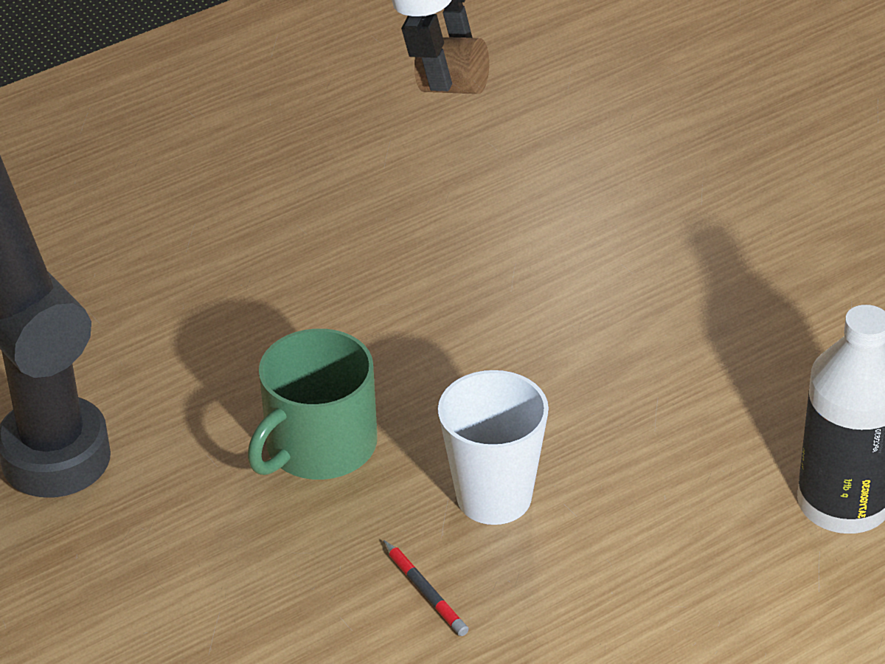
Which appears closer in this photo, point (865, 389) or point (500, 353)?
point (865, 389)

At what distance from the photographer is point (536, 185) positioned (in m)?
2.036

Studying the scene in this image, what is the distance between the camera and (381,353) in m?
1.888

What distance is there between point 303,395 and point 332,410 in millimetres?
99

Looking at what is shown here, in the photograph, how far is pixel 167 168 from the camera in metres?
2.064

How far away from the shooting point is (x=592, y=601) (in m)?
1.696

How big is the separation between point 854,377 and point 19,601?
60.5 centimetres

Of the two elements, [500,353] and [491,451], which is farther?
[500,353]

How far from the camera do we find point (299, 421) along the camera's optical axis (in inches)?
68.92

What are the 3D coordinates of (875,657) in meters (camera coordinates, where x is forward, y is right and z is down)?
(1.653, 0.296, 0.223)

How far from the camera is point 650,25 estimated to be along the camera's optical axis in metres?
2.201

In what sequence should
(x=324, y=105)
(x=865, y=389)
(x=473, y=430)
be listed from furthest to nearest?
(x=324, y=105) > (x=473, y=430) > (x=865, y=389)

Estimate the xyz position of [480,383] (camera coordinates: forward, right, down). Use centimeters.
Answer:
(174.0, 2.7, 3.7)

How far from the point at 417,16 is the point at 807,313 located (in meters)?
0.403

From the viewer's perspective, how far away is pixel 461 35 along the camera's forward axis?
1845mm

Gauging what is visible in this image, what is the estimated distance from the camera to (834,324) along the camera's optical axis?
6.235 ft

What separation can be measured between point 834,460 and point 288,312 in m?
0.472

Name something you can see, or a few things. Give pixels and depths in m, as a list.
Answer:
- bottle (847, 429): 1.669 m
- mug (321, 427): 1.753 m
